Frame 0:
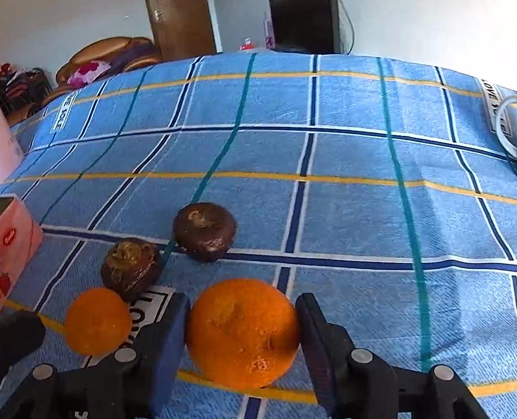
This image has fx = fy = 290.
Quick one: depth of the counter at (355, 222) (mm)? The counter at (355, 222) sits about 182 mm away.
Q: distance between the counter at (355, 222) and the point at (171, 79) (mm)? Estimated: 300 mm.
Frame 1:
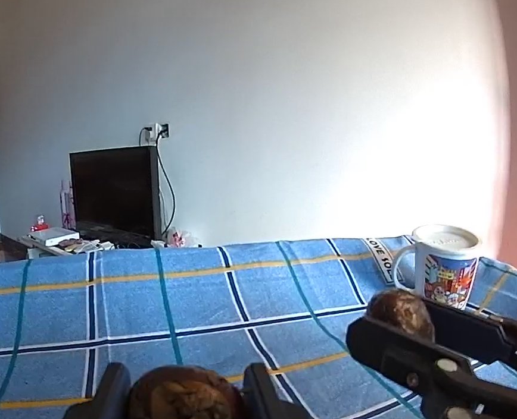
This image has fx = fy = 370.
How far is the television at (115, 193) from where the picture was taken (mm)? It's 1742 mm away.
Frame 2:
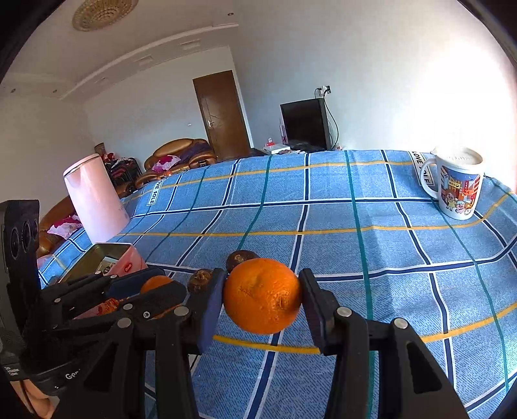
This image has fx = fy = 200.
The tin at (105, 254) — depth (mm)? I'd say 300 mm.
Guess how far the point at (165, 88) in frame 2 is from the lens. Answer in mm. Somewhere near 3133 mm.
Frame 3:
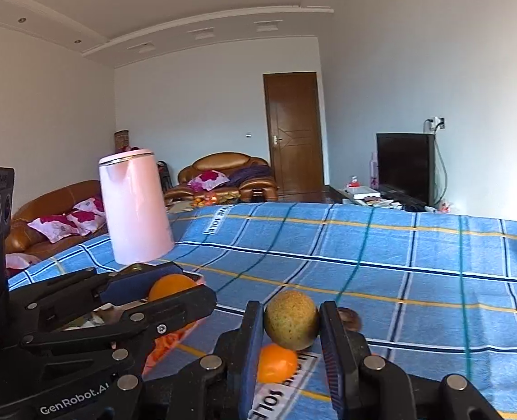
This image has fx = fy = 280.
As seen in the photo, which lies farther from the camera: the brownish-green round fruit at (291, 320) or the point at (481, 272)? That would be the point at (481, 272).
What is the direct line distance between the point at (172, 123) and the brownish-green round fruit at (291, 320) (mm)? Around 4661 mm.
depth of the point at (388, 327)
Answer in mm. The camera is 246 mm from the point at (388, 327).
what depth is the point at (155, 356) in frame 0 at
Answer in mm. It's roughly 72 mm from the lens.
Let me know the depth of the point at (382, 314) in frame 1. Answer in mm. I'd estimate 139 mm.
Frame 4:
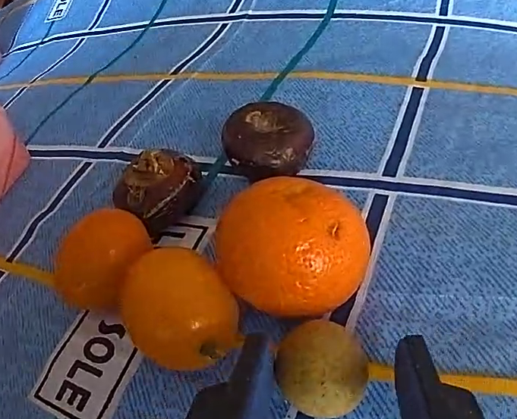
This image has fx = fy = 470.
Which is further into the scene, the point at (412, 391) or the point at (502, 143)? The point at (502, 143), by depth.
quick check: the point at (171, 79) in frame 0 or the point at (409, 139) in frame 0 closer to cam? The nearer one is the point at (409, 139) in frame 0.
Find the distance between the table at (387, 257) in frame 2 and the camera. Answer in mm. Somewhere near 181 mm.
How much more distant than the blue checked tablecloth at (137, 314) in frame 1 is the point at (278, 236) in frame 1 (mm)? Roughly 1119 mm farther from the camera.
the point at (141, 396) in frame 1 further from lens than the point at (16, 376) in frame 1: No.
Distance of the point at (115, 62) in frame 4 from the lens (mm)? Around 339 mm.
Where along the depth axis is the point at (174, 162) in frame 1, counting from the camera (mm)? Somewhere near 1729 mm.
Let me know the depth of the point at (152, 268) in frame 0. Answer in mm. I'd say 156 mm.
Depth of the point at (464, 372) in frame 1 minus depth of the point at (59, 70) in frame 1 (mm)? I'd say -2203 mm.
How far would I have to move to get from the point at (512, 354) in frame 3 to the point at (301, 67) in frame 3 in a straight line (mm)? Straight line: 4784 mm.
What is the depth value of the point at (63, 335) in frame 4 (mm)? Roughly 164 mm.
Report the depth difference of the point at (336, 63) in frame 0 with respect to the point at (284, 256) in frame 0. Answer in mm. The point at (336, 63) in frame 0 sits 129 mm further back.
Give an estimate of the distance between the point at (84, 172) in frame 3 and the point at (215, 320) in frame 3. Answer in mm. Just about 3970 mm.
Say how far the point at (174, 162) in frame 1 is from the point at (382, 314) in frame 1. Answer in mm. That's roughly 1675 mm.
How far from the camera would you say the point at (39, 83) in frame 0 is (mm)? 2768 mm.
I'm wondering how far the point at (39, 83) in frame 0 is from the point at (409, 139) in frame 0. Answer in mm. Looks like 4304 mm.
